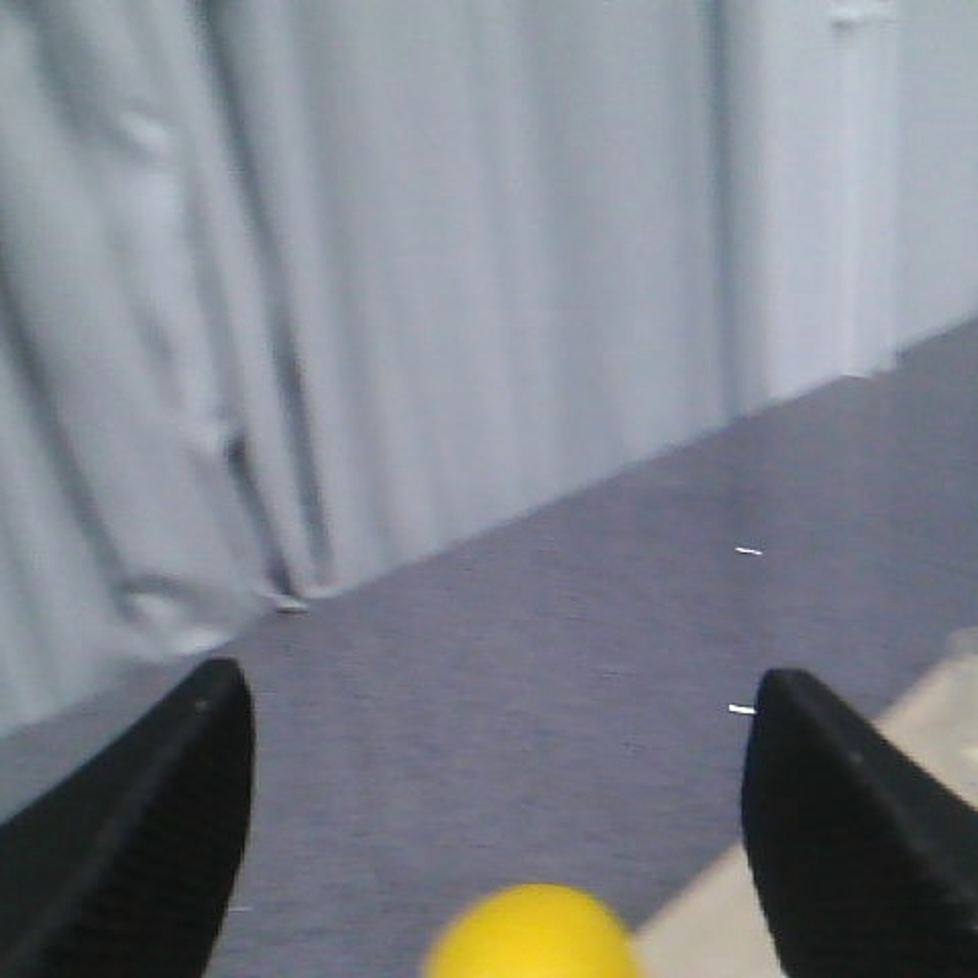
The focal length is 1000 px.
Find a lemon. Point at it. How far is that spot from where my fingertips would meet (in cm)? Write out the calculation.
Where the fingertips would meet: pixel (503, 733), depth ≈ 11.6 cm
Lemon: pixel (530, 936), depth ≈ 30.8 cm
Ahead = object depth − fingertip depth = 30.8 − 11.6 = 19.2 cm
Right of the fingertips ≈ 0.8 cm
Down from the fingertips ≈ 11.6 cm
Total distance = √(ahead² + right² + down²) = √(19.2² + 0.8² + 11.6²) = 22.4 cm
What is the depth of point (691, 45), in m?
0.790
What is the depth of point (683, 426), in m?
0.902
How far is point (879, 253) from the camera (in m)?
1.031
